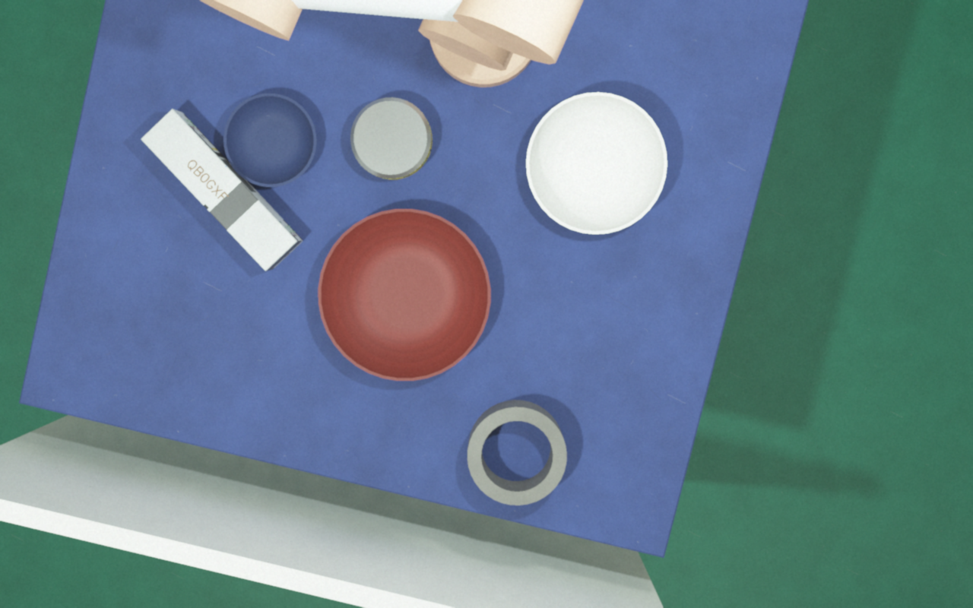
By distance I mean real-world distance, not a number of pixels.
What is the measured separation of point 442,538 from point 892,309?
1.04 metres

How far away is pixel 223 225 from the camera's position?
1.15m

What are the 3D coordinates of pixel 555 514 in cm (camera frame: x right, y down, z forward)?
(7.6, 23.3, 120.9)

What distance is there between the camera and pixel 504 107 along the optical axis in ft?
3.86

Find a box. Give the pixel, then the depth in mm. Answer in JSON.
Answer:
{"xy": [222, 189], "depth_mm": 1144}

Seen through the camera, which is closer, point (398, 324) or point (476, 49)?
point (476, 49)

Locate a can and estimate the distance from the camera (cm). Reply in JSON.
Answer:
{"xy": [391, 138], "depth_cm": 114.6}

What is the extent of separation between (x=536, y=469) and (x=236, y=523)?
32.6cm

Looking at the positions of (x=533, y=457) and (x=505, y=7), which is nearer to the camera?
(x=505, y=7)

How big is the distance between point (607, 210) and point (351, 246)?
0.909 feet

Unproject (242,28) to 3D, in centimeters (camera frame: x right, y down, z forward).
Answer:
(-26.2, -29.6, 117.3)

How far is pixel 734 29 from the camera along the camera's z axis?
117.1 cm

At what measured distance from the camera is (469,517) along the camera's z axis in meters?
1.38

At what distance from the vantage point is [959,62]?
1.89 m

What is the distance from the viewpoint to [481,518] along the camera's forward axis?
4.552 ft

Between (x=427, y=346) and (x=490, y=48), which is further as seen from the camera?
(x=427, y=346)

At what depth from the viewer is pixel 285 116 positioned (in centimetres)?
117.3

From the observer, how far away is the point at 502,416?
3.783 ft

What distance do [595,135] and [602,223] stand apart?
96mm
